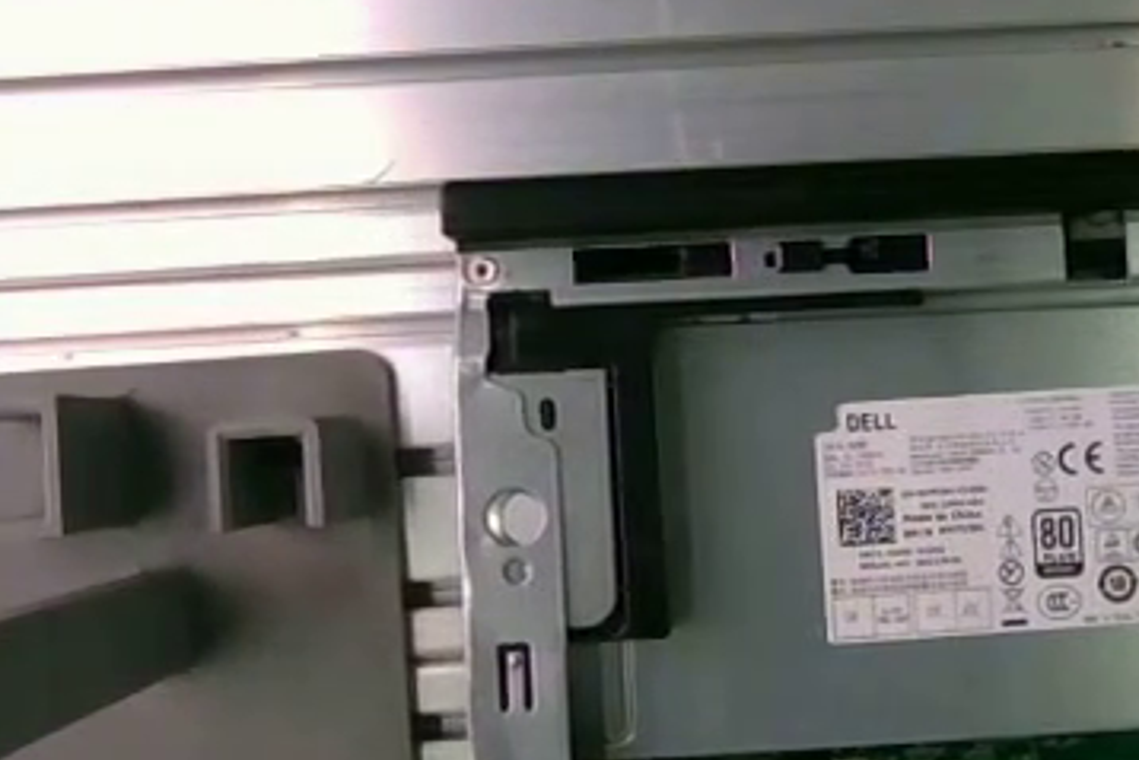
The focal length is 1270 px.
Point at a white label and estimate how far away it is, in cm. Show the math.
Position in the image: (1061, 507)
Edge pixels: (1027, 397), (1044, 628)
Size in pixels = √((1044 - 1027)² + (628 - 397)²) = 232 px
Actual size ≈ 4.1 cm
Distance from the camera = focal length × actual size / size in pixels = 1270 × 4.1 / 232 = 22.4 cm
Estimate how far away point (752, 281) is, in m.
0.214
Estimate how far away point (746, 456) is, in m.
0.223
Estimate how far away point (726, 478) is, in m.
0.223
